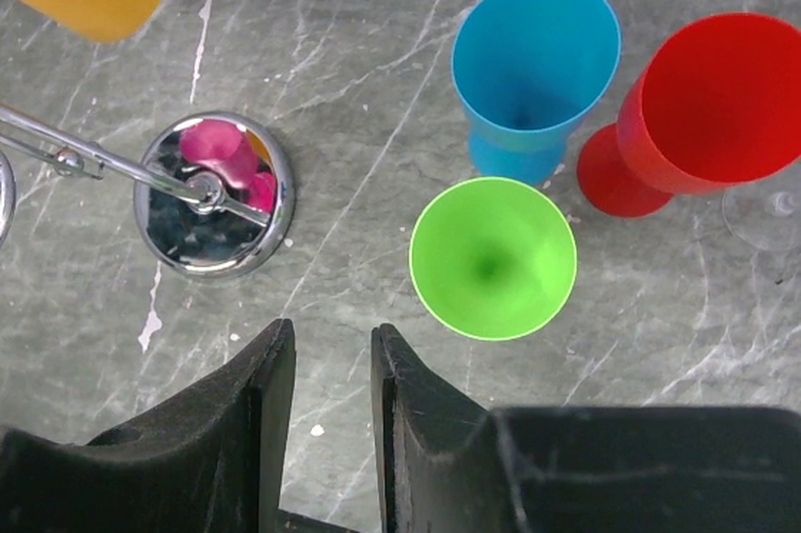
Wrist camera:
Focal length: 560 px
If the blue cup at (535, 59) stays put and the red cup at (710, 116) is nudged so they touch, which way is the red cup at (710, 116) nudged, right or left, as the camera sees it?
left
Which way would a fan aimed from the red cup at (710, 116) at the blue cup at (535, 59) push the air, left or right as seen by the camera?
left
